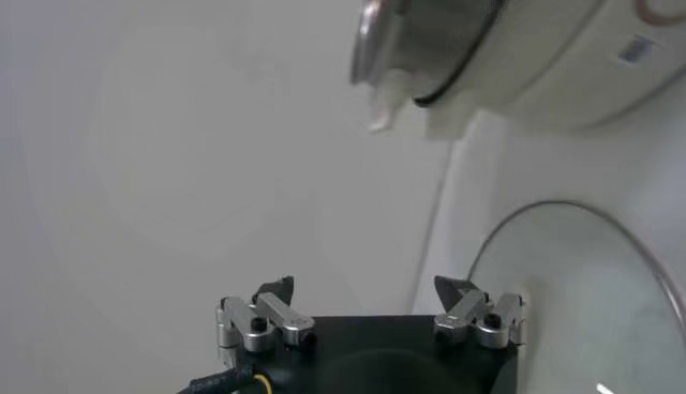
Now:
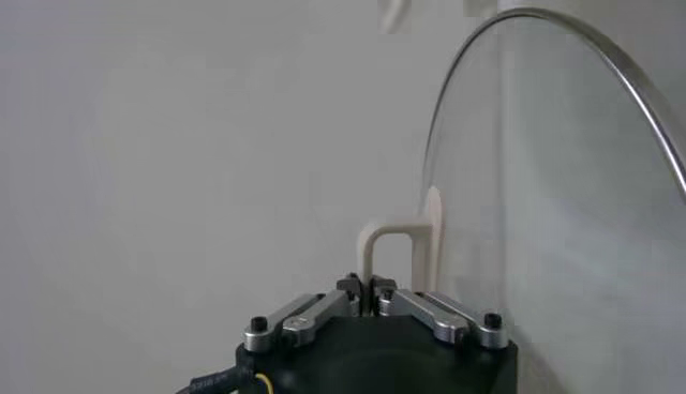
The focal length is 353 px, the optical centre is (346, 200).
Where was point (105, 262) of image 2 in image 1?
[57, 219]
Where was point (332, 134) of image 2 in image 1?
[305, 174]
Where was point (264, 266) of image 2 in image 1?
[208, 265]
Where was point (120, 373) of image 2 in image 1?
[25, 329]
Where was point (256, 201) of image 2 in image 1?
[222, 208]
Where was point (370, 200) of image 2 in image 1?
[318, 237]
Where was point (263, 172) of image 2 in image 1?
[236, 186]
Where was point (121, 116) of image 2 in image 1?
[127, 96]
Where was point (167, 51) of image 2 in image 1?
[190, 60]
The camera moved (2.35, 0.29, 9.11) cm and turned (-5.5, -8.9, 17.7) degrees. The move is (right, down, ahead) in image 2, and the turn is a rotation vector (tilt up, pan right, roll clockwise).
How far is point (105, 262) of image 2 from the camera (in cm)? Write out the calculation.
Same point in image 1: (57, 219)
Lens distortion: small
Without the rotation = (57, 219) rotated by (5.5, 8.9, -17.7) degrees = (152, 255)
Disparity in x = 152 − 105 = 47 px
Pixels from centre = 152 − 346 = -194 px
Depth = (focal length × move right − pixels from centre × move ahead) / disparity = (353 × 2.35 − (-194) × 9.11) / 47 = (829.55 − (-1767.34)) / 47 = 2596.89 / 47 = 55.3 cm
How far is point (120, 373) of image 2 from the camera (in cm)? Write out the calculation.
Same point in image 1: (25, 329)
Lens distortion: small
Without the rotation = (25, 329) rotated by (5.5, 8.9, -17.7) degrees = (162, 351)
Disparity in x = 162 − 120 = 42 px
Pixels from centre = 162 − 346 = -184 px
Depth = (focal length × move right − pixels from centre × move ahead) / disparity = (353 × 2.35 − (-184) × 9.11) / 42 = (829.55 − (-1676.24)) / 42 = 2505.79 / 42 = 59.7 cm
